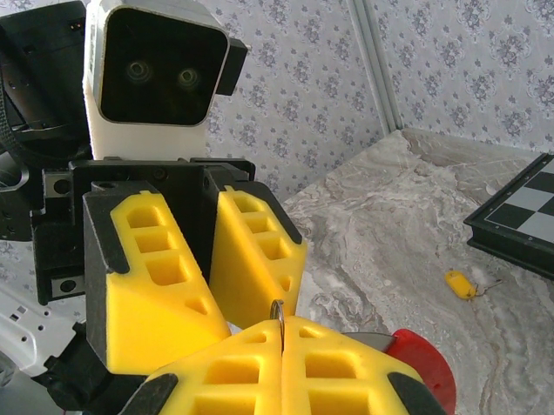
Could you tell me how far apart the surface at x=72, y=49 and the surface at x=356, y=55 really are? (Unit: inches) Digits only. 29.3
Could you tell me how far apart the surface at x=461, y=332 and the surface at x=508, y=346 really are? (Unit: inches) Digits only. 1.8
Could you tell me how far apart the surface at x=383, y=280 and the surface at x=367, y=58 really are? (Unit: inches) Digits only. 22.1
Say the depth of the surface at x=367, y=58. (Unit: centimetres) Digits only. 80.3
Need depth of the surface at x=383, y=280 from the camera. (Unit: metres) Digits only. 0.487
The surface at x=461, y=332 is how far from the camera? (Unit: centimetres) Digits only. 38.1
